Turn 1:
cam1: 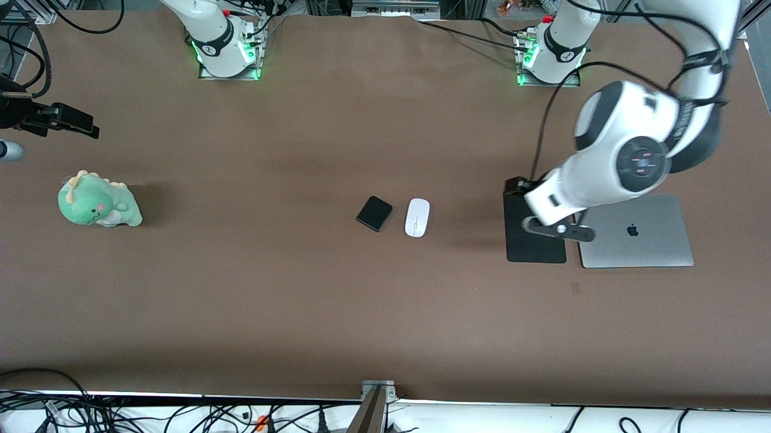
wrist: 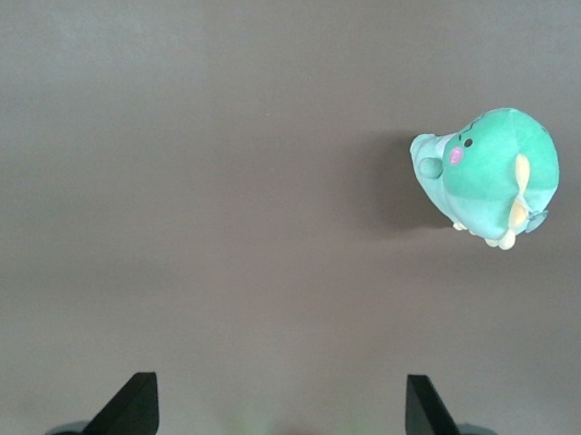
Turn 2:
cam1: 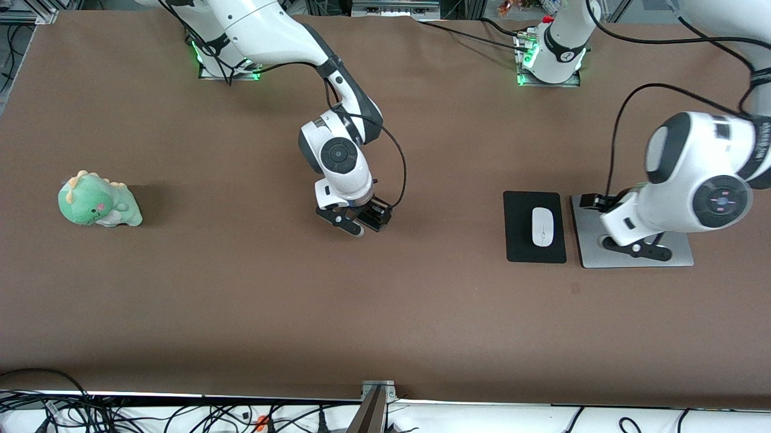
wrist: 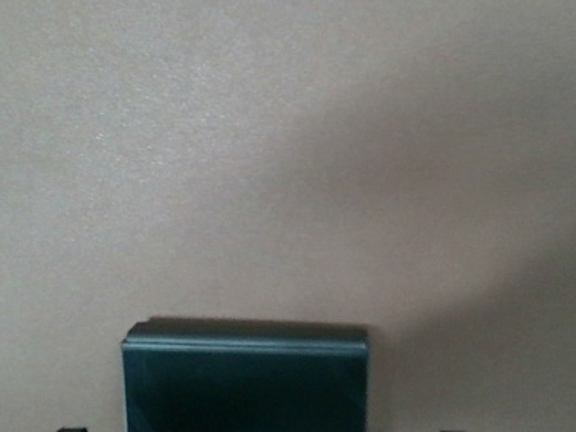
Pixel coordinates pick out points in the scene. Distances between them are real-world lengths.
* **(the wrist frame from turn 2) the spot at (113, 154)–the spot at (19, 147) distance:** 3 cm
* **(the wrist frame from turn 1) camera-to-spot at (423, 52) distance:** 51 cm
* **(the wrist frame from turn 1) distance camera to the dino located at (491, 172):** 37 cm
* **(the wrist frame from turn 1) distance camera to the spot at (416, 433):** 13 cm
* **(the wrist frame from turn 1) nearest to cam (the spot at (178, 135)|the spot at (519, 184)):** the spot at (519, 184)
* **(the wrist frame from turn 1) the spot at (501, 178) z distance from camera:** 37 cm
